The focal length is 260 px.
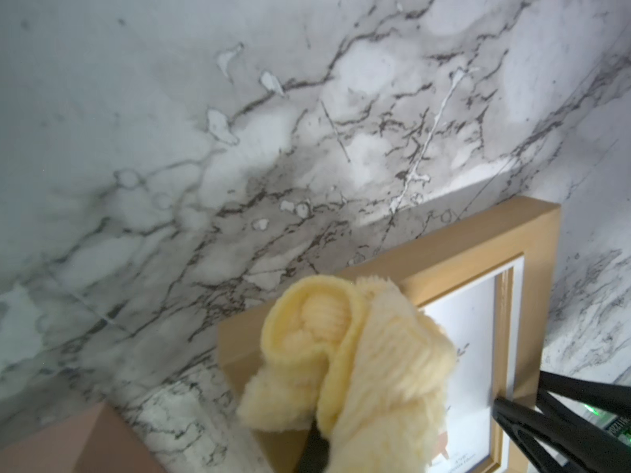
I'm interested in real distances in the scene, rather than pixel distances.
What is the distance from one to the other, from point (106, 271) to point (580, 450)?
18.0 cm

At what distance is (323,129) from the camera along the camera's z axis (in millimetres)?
84

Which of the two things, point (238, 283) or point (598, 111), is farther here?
point (598, 111)

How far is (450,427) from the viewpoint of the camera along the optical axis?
0.143 meters

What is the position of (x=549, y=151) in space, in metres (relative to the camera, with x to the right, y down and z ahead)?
(0.114, -0.039, 0.117)

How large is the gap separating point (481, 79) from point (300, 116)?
7.2 cm

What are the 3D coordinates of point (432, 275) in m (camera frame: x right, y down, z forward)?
(0.042, 0.013, 0.091)

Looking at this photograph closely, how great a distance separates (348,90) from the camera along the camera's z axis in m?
0.083

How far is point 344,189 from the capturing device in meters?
0.093

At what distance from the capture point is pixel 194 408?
8.1cm

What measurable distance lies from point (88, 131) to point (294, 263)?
62 millimetres

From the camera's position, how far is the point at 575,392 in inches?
5.18

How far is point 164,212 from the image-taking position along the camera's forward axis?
0.256ft

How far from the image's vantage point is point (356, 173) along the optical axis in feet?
0.303

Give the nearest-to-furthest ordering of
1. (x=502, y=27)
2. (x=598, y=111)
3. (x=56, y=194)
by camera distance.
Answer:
(x=56, y=194) < (x=502, y=27) < (x=598, y=111)

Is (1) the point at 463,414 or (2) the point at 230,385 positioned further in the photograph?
(1) the point at 463,414
